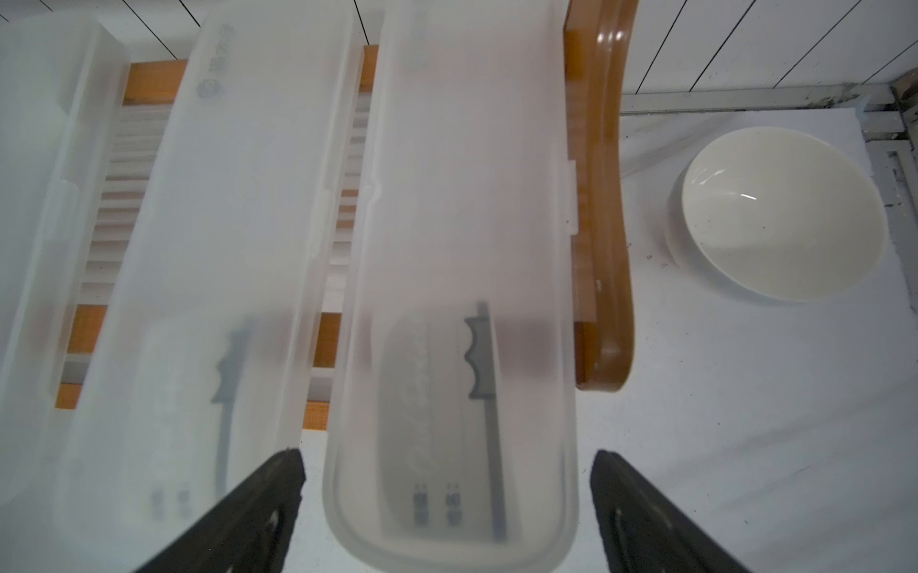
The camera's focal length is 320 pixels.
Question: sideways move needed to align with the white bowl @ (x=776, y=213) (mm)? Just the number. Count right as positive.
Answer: 252

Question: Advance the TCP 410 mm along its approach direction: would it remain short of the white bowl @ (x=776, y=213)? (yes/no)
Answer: no

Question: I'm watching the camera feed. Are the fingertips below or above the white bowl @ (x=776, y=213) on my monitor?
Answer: below

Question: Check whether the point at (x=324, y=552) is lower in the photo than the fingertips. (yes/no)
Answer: yes

